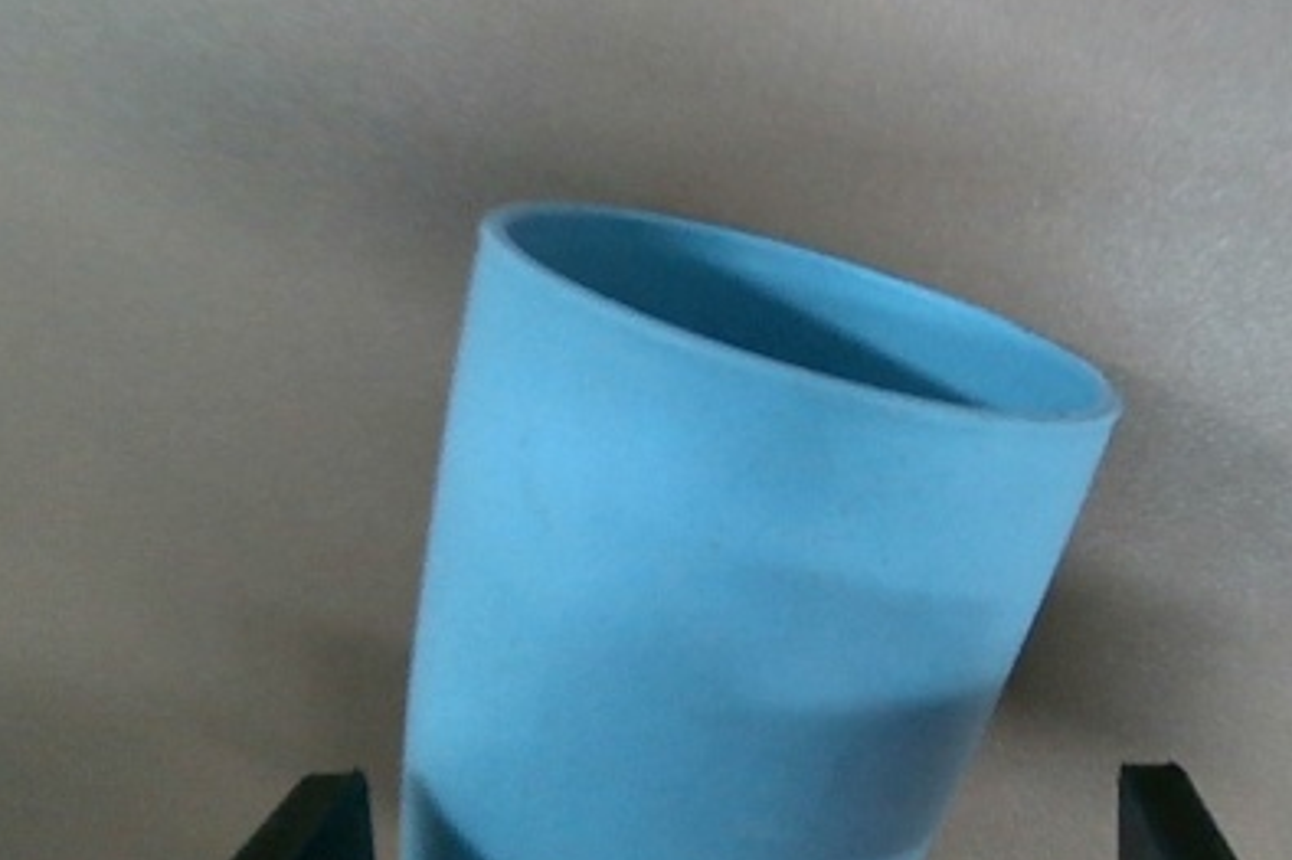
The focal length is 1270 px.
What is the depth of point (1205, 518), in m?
0.19
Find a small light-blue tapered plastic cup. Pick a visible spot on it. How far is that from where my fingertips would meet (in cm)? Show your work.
Where the fingertips would meet: at (749, 792), depth ~ 16.4 cm
Small light-blue tapered plastic cup: at (763, 482), depth ~ 12.2 cm
Forward = object depth - fingertip depth = 12.2 - 16.4 = -4.2 cm
Right of the fingertips ~ 0.4 cm
Down from the fingertips ~ -4.5 cm
Distance = sqrt(forward**2 + right**2 + down**2) = sqrt((-4.2)**2 + 0.4**2 + (-4.5)**2) = 6.2 cm
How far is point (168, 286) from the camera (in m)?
0.21
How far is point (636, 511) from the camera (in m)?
0.12
